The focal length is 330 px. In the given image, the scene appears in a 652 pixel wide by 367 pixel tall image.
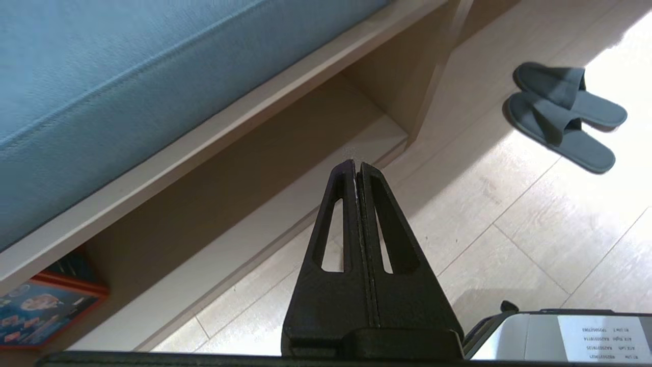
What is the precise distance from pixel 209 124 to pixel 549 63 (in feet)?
3.12

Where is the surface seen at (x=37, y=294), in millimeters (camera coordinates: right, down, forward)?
(-410, 153, 463)

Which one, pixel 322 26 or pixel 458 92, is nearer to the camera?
pixel 322 26

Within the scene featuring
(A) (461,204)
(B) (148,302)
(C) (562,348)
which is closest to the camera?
(C) (562,348)

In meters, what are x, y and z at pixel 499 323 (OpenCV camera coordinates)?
(0.216, 0.170, 0.408)

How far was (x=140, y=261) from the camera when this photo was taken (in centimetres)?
61.2

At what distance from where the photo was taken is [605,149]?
30.24 inches

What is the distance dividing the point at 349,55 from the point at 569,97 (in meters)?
0.73

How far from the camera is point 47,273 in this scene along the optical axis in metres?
0.47

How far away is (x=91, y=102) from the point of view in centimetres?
23.0

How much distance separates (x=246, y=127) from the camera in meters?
0.32

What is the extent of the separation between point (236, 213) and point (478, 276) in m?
0.50

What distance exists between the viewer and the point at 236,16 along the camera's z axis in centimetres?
26.1

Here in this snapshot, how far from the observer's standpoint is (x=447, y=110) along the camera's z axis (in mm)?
829

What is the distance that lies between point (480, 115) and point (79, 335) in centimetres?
95.4

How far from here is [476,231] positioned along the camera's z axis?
2.320 feet

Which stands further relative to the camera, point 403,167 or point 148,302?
point 403,167
